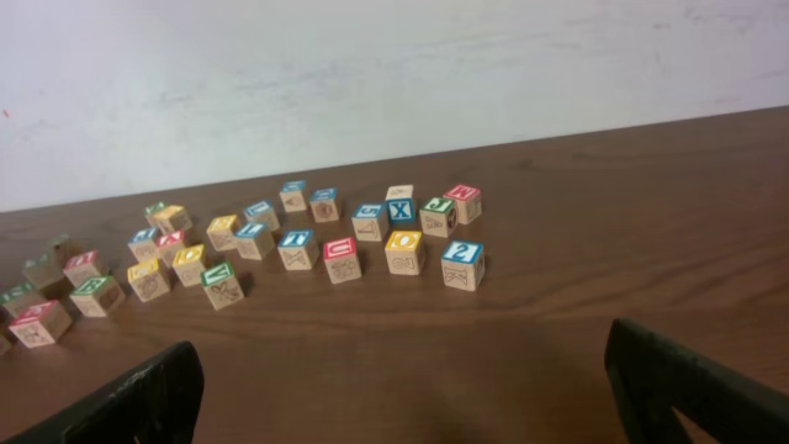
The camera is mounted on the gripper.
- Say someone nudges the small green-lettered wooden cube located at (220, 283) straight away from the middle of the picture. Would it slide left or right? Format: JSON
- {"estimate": "left"}
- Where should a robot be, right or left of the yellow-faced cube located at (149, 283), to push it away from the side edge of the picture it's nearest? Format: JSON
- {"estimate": "left"}
